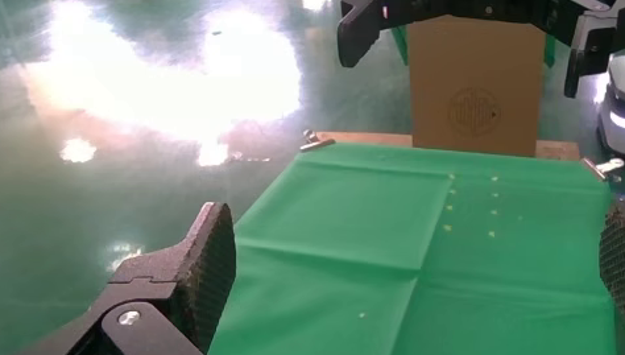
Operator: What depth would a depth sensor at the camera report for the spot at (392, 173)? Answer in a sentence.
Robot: That's 108.3 centimetres.
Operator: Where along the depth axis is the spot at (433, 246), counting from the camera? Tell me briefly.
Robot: Roughly 88.9 centimetres from the viewpoint.
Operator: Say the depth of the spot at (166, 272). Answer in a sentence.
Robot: The spot at (166, 272) sits about 12.7 centimetres away.
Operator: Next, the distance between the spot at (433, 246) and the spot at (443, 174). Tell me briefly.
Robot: roughly 22.4 centimetres
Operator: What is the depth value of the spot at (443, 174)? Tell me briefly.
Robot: Depth: 107.3 centimetres.
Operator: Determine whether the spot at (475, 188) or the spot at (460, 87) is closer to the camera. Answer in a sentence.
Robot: It's the spot at (475, 188).
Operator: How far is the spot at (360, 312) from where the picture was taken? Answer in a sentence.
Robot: The camera is 78.6 centimetres from the spot at (360, 312).
